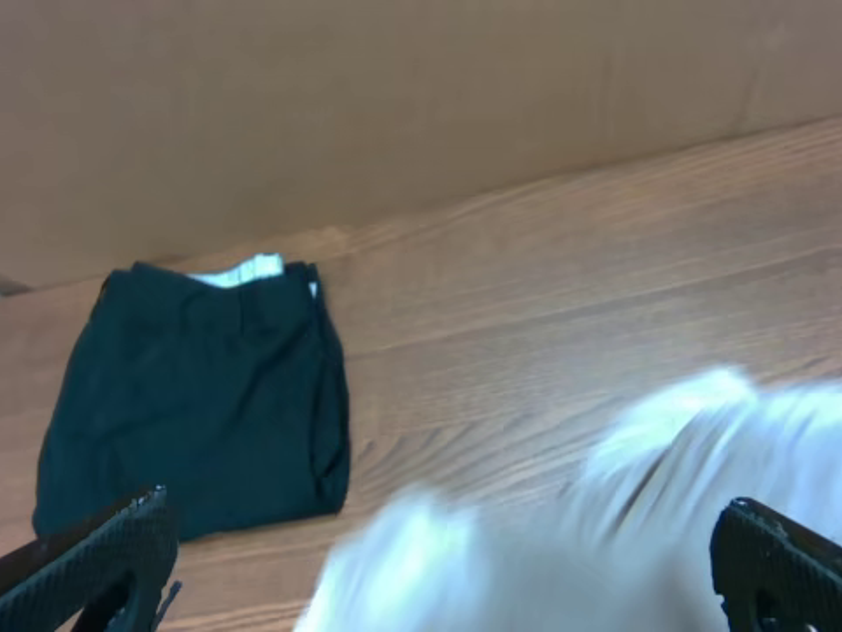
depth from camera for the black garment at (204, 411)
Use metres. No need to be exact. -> 0.52 metres
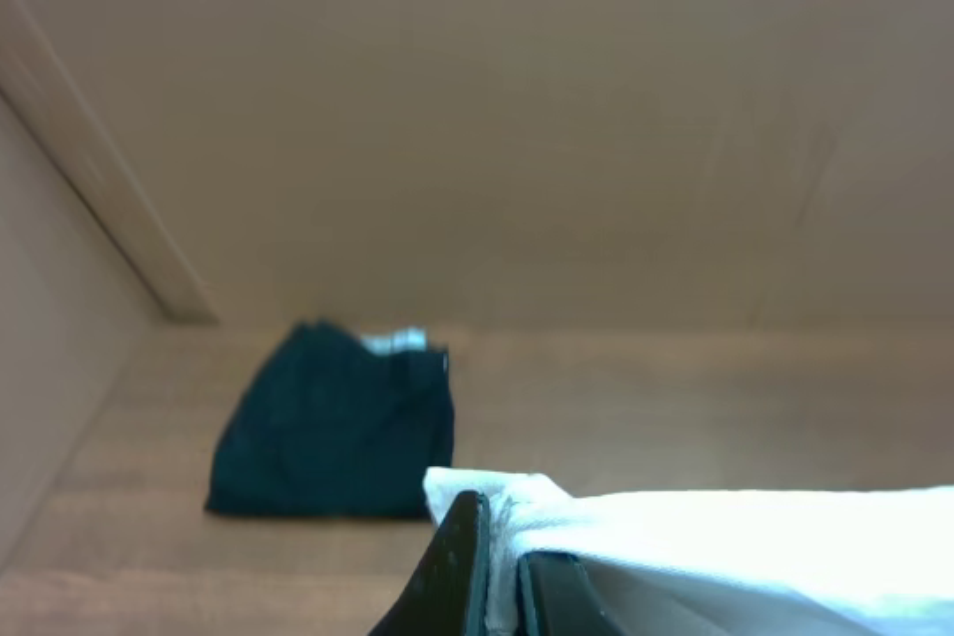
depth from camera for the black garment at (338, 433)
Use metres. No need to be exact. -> 0.71 metres
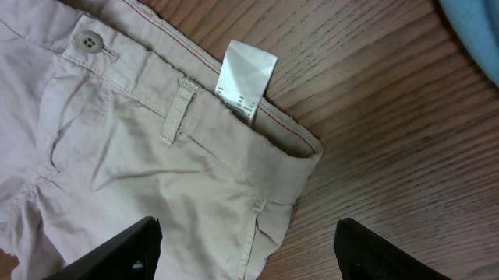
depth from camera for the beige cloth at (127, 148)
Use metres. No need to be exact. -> 0.21 metres
